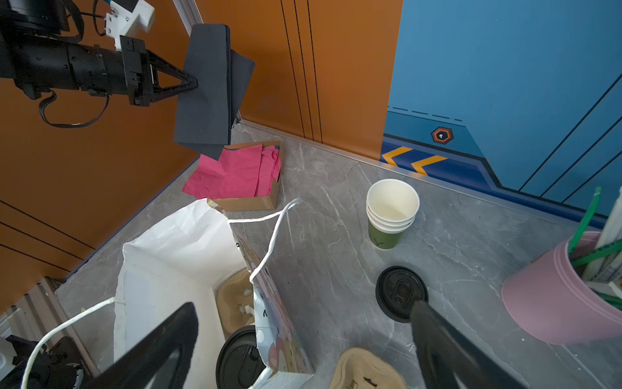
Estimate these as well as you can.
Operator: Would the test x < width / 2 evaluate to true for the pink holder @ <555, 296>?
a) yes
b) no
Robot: b
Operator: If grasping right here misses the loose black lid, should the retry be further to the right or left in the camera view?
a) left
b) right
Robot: b
